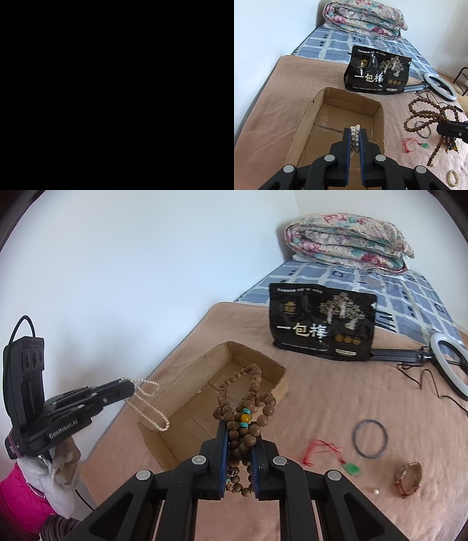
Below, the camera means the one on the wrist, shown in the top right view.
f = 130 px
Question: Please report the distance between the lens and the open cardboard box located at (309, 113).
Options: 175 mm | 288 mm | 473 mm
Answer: 288 mm

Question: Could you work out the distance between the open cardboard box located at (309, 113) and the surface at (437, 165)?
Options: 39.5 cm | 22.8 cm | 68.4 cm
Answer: 39.5 cm

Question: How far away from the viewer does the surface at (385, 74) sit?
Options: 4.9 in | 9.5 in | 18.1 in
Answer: 18.1 in

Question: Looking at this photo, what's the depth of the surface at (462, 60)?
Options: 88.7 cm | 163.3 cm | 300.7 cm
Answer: 163.3 cm

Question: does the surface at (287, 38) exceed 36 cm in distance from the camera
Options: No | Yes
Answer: Yes

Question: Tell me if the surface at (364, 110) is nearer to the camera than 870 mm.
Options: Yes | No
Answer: Yes

